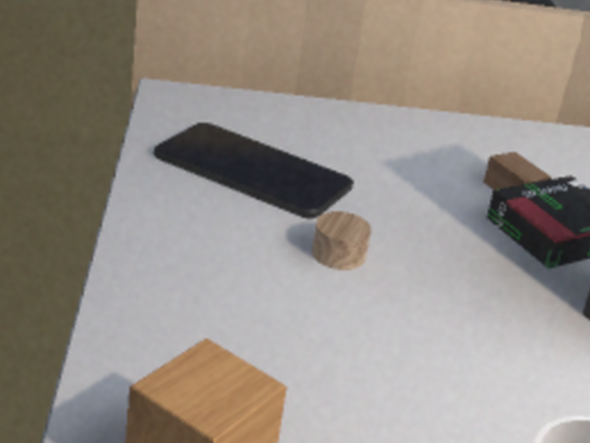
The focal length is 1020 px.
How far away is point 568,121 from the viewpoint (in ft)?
3.503

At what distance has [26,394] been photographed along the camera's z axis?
1.946 meters

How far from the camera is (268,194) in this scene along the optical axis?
811 mm

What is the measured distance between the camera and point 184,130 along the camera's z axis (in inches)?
34.93

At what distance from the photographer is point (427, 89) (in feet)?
3.427

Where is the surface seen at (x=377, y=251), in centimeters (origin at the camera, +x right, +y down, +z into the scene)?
(6.3, 2.2, 77.5)

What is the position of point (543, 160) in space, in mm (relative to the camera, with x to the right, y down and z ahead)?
(234, -57, 947)

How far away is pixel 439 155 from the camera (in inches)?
36.49

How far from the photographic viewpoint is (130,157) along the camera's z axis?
2.793 ft

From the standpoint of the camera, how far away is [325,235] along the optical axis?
73.8 centimetres
